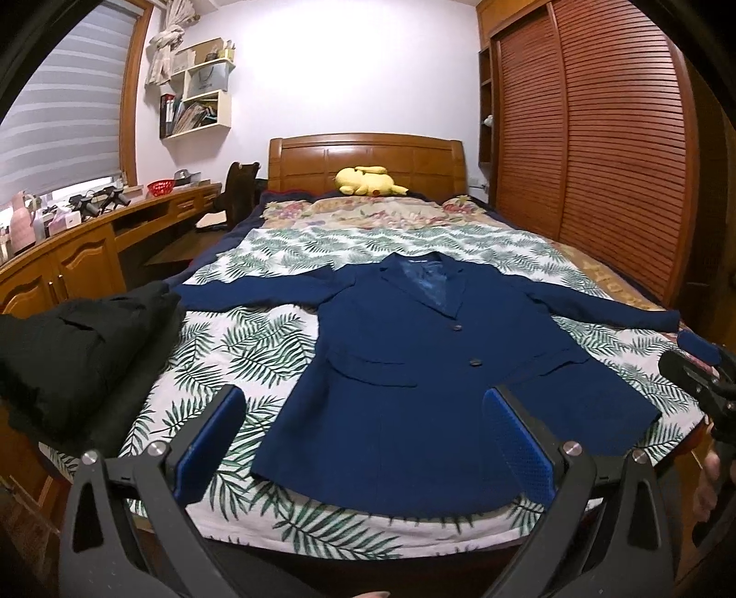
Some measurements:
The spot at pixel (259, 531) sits 18 cm from the camera.
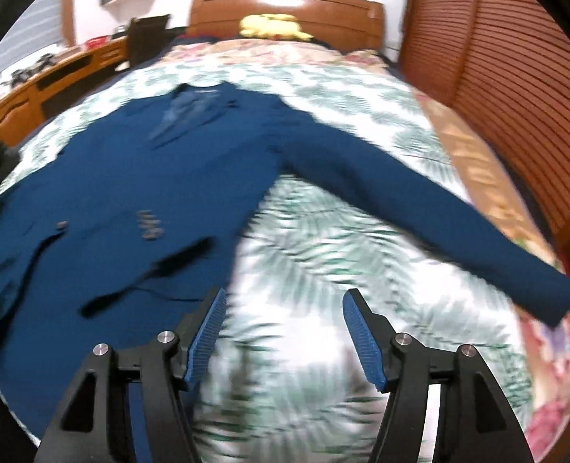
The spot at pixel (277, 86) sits 53 cm from the camera.
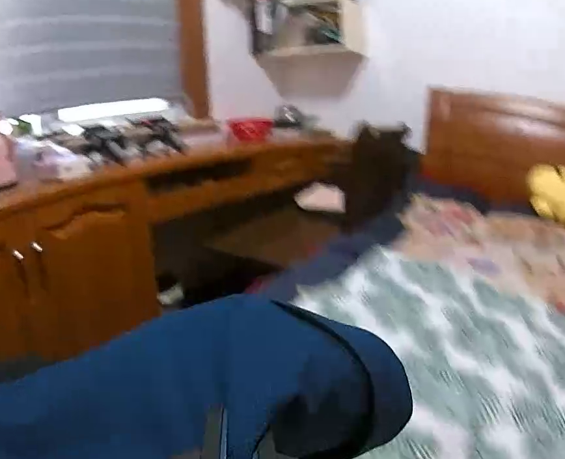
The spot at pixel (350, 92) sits 200 cm from the camera.
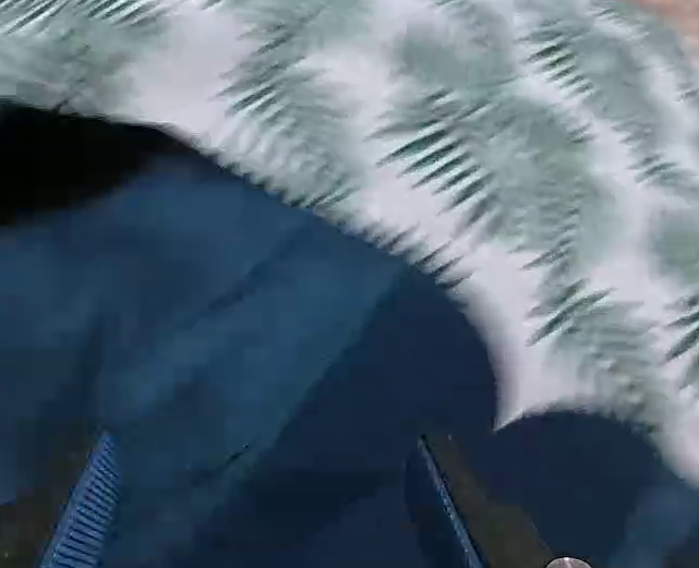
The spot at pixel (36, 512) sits 8 cm from the camera.
